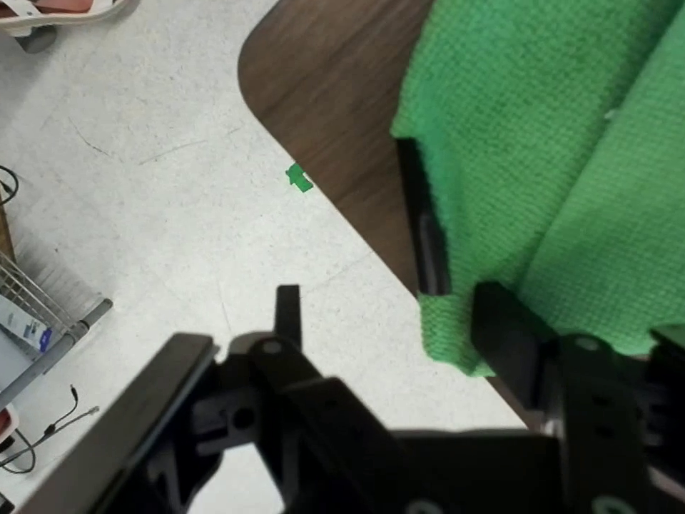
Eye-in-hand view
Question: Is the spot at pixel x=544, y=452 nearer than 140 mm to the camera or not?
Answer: yes

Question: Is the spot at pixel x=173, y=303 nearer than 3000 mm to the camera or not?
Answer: yes

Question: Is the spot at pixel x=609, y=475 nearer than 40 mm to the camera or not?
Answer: no

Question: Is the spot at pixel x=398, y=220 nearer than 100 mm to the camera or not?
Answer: no

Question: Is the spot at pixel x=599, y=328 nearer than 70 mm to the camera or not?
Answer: no

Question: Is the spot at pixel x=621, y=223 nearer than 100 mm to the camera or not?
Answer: no

